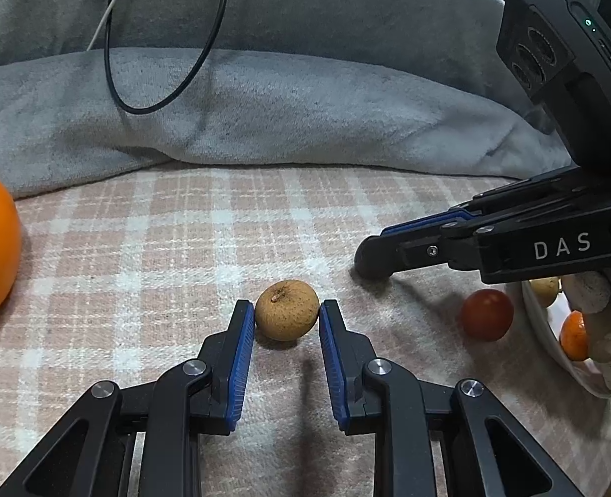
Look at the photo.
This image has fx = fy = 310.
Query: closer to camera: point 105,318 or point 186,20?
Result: point 105,318
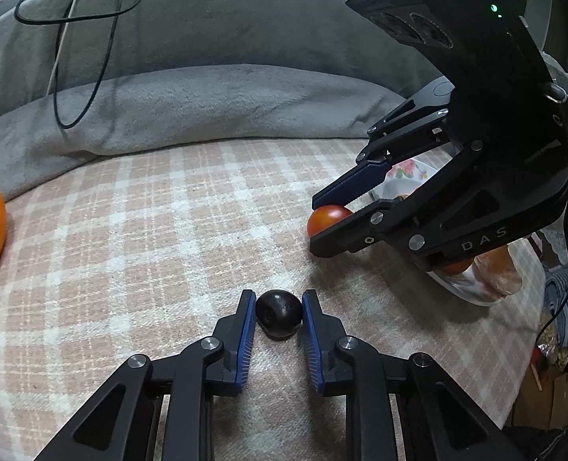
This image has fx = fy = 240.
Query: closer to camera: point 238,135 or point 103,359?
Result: point 103,359
